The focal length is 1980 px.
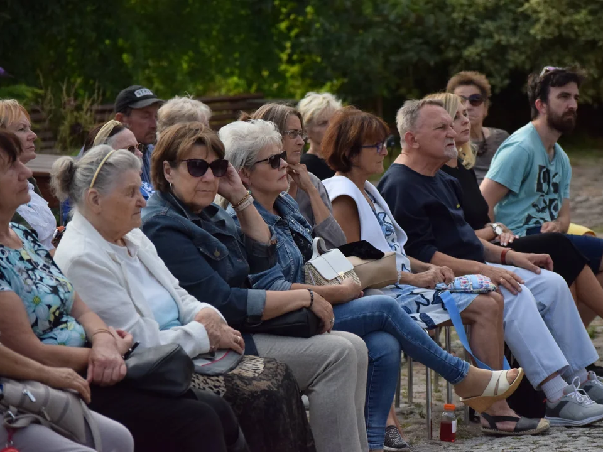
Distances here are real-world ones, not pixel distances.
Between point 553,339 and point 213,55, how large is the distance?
70.8ft

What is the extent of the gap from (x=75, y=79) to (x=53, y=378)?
22.7 m

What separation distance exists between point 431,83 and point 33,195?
997 inches

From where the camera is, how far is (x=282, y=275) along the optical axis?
9.22 meters

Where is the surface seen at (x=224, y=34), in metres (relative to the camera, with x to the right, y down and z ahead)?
(-1.22, -3.06, 31.48)

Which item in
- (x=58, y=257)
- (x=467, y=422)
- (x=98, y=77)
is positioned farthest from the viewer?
(x=98, y=77)

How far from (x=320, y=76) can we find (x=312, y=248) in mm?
23931

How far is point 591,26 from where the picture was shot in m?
31.3

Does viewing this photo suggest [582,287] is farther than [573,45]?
No

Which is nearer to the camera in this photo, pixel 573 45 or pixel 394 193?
pixel 394 193

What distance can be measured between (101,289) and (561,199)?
22.4 ft

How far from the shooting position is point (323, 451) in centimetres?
839

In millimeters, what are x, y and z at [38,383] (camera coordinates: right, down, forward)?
(-836, 503, 6294)

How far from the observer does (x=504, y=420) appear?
10.6 m

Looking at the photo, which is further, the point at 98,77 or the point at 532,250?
the point at 98,77

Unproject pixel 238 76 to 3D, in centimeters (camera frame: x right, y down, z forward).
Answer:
(-104, -245, 3251)

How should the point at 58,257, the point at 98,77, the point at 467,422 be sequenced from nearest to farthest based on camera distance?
1. the point at 58,257
2. the point at 467,422
3. the point at 98,77

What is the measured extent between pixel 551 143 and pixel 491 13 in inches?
769

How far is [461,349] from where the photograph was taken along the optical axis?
1430 centimetres

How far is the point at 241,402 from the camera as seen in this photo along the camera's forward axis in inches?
296

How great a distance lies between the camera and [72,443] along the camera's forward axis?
6156mm

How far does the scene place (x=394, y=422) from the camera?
10.0m

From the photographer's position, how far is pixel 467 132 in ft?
43.5
